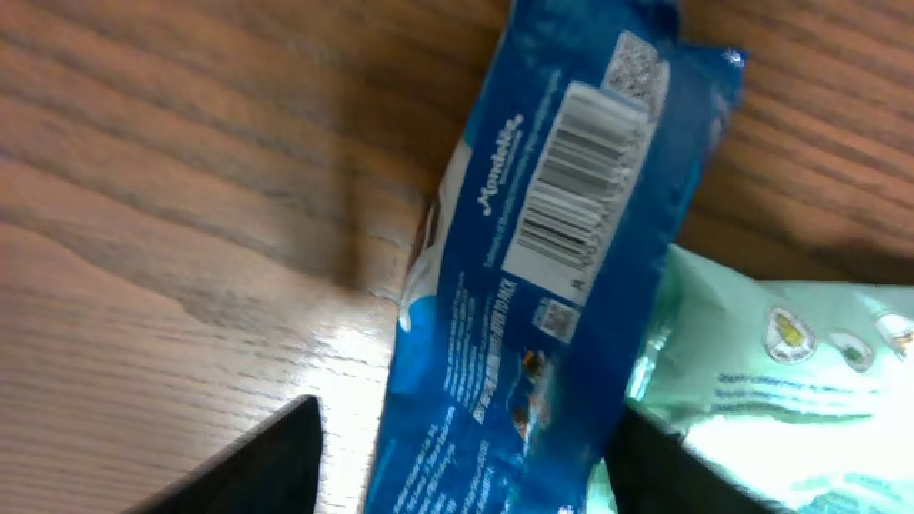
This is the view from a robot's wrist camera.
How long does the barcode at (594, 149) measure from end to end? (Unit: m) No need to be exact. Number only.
0.04
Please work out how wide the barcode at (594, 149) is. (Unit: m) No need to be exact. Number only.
0.02
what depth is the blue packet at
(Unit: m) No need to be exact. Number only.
0.08
